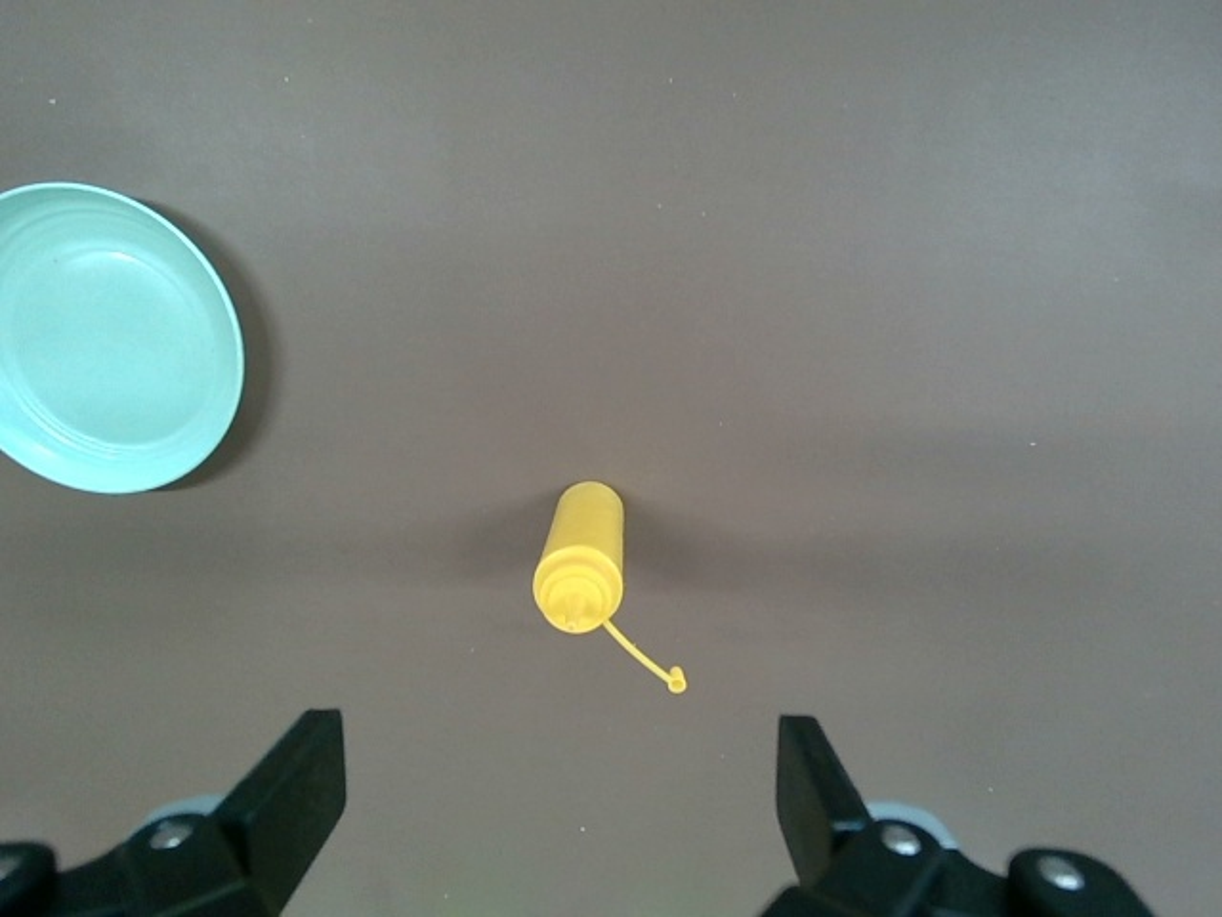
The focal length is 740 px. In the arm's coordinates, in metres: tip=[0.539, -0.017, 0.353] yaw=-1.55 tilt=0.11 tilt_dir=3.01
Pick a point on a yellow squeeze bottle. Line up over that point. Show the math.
Yellow squeeze bottle: at (579, 577)
Going straight down, the gripper lands at: (603, 433)
Error right in the image ≈ -0.010 m
Error up in the image ≈ -0.046 m
Image right, in the arm's axes = (cos(yaw), sin(yaw)) = (cos(-1.55), sin(-1.55)) = (0.021, -1.000)
Image up, in the arm's axes = (-sin(yaw), cos(yaw)) = (1.000, 0.021)
Move = error right * image right + error up * image up = -0.010 * (0.021, -1.000) + (-0.046) * (1.000, 0.021) = (-0.046, 0.009) m
Goal = tip + move = (0.539, -0.017) + (-0.046, 0.009) = (0.493, -0.008) m
Distance to move = sqrt((-0.046)^2 + 0.009^2) = 0.047 m
Lined up before the move (within 0.02 m)? 0.047 >= 0.02, so no
